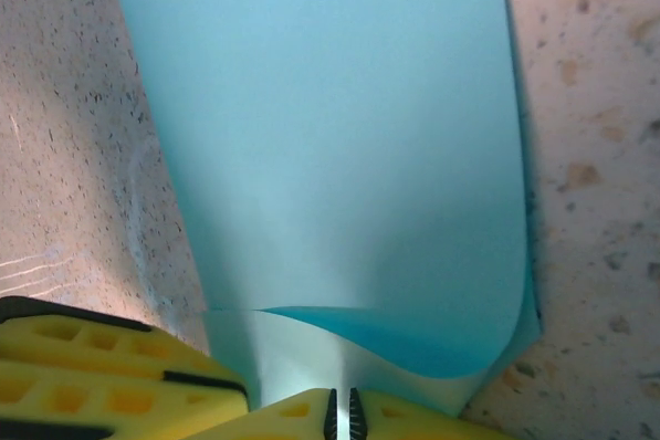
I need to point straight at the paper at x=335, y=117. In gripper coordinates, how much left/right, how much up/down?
Left by 0.2 centimeters / up by 5.9 centimeters

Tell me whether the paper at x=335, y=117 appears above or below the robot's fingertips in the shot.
Above

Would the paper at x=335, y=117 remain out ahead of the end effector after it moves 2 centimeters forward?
No

